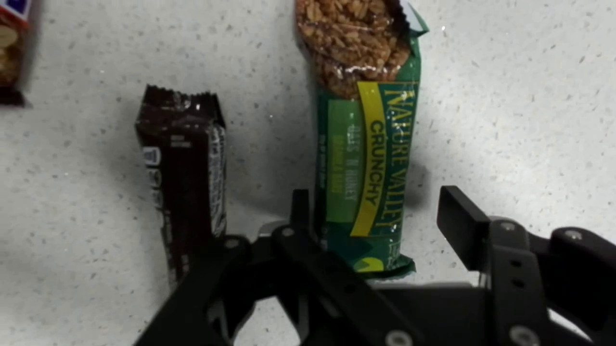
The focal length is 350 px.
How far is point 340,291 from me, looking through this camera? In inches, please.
3.3

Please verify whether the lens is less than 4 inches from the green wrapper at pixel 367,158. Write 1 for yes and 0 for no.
0

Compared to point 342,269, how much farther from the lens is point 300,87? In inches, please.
2.5

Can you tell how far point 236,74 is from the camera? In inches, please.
6.0

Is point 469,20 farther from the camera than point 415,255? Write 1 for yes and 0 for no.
0

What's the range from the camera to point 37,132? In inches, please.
6.0

